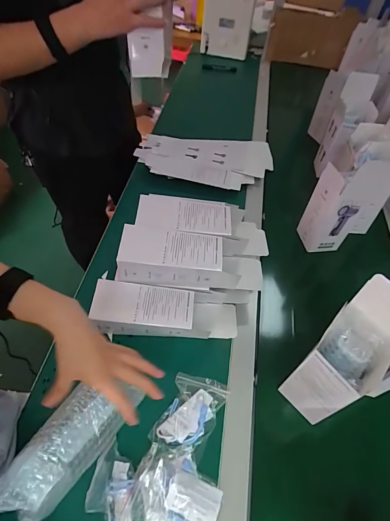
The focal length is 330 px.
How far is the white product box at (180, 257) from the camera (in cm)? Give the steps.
Endpoints: (117, 252), (261, 271)
Real size ≈ 23.9 cm
Size in the image = √((261 − 117)² + (271 − 252)²) = 145 px
Distance = focal length × real size / size in the image = 330 × 23.9 / 145 = 54.4 cm
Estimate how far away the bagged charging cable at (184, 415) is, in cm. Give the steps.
Endpoints: (203, 377), (172, 446)
Real size ≈ 11.4 cm
Size in the image = √((203 − 172)² + (446 − 377)²) = 76 px
Distance = focal length × real size / size in the image = 330 × 11.4 / 76 = 49.5 cm
